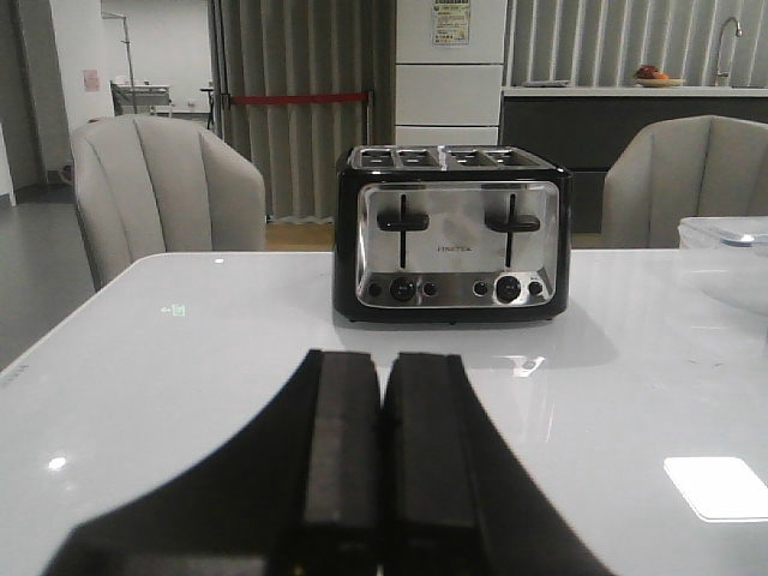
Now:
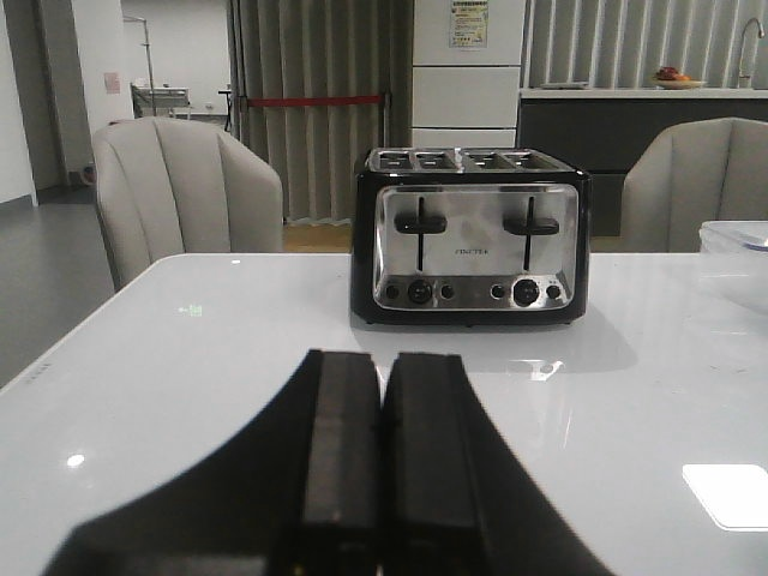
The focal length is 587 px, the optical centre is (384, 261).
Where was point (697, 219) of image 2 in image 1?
[677, 215]
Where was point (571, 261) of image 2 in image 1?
[552, 257]
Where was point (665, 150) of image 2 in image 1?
[645, 148]
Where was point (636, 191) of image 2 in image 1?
[617, 188]
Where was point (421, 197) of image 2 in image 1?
[403, 195]
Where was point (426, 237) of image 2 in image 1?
[408, 234]
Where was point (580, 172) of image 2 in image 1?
[560, 169]
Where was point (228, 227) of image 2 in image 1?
[210, 226]
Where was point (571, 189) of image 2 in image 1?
[552, 186]
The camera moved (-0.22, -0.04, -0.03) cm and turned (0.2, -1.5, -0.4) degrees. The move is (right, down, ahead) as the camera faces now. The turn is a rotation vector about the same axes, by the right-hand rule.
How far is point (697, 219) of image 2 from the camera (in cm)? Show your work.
Match in image 1: (677, 215)
Lens distortion: small
Corrected for the turn = (677, 215) rotated by (-0.2, 1.5, 0.4) degrees = (697, 219)
Disparity in x = 697 - 697 = 0 px, too small to triangulate
Depth ≈ 164.3 cm
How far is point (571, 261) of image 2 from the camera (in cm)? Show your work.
Match in image 1: (552, 257)
Lens distortion: small
Corrected for the turn = (552, 257) rotated by (-0.2, 1.5, 0.4) degrees = (569, 260)
Disparity in x = 569 - 571 = -2 px, too small to triangulate
Depth ≈ 62.7 cm
